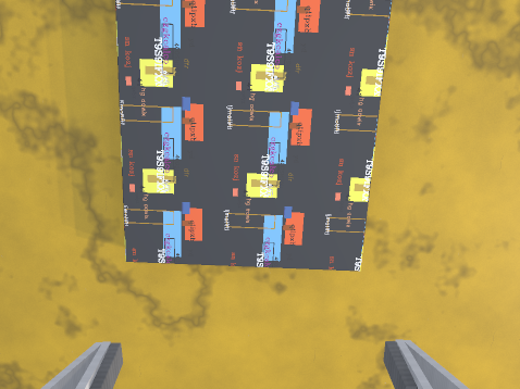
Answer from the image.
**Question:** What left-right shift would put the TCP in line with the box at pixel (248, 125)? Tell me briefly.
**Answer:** 3 mm left or so.

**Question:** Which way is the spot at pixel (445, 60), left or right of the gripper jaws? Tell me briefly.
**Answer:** Looks like right.

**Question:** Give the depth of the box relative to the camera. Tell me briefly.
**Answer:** Roughly 364 mm.

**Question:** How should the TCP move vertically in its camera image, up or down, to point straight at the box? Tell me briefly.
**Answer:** In the picture, up.

